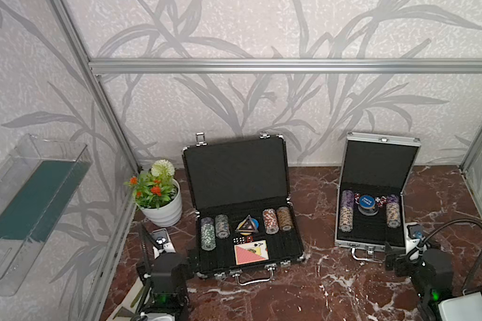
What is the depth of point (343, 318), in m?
0.89
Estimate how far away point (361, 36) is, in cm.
92.4
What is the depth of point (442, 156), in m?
1.26
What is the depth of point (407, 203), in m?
1.11
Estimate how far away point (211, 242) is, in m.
0.99
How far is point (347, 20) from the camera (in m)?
0.89
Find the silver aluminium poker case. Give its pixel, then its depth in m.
(374, 175), 1.066 m
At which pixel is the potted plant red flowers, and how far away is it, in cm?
(156, 189), 96.3 cm
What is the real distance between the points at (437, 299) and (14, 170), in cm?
94.1
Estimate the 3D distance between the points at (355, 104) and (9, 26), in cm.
87.5
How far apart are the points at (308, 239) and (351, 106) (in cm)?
44.1
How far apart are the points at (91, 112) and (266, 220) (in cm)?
60.1
